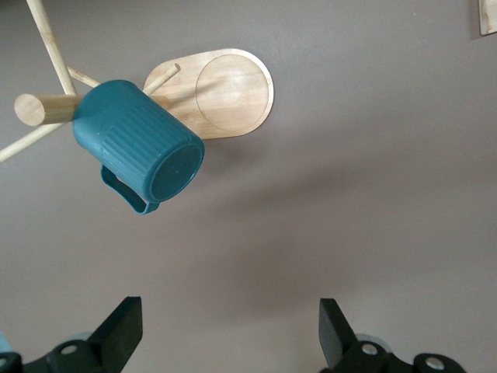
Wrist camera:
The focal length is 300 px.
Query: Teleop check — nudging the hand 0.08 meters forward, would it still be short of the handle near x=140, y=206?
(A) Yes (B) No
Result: (A)
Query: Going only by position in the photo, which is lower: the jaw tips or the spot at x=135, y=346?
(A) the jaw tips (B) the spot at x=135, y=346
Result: (B)
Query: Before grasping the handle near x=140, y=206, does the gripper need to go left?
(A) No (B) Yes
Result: (B)
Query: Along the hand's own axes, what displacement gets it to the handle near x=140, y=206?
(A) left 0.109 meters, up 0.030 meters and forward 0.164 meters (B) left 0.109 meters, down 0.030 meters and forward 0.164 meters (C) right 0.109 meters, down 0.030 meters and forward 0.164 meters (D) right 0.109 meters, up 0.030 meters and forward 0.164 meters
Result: (A)
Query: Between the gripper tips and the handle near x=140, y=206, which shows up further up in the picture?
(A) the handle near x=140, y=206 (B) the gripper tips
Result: (A)
